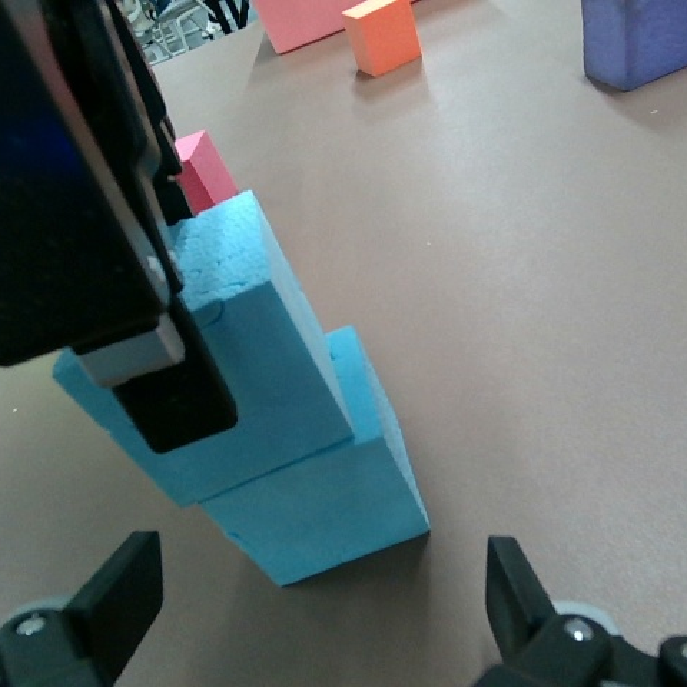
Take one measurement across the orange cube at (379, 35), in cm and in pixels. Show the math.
Actual size ≈ 7.1 cm
Opposite edges: (351, 45), (413, 25)
Apparent size = sqrt((413 - 351)^2 + (45 - 25)^2) = 65 px
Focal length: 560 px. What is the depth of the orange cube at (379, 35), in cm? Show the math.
Depth = focal length * actual size / apparent size = 560 * 7.1 / 65 = 61.2 cm
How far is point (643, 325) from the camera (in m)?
0.243
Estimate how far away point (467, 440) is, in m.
0.231
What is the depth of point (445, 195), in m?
0.380
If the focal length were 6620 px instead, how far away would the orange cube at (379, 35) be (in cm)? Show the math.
Depth = focal length * actual size / apparent size = 6620 * 7.1 / 65 = 723.1 cm
